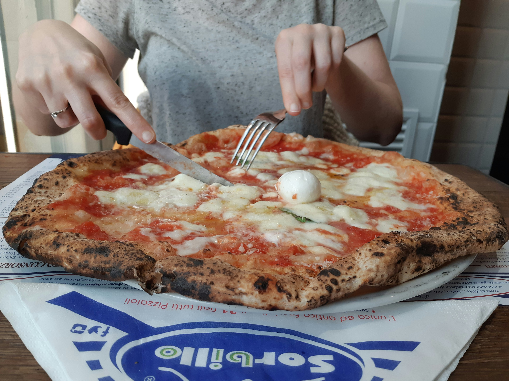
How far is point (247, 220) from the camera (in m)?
0.320
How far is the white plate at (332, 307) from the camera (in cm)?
25.8
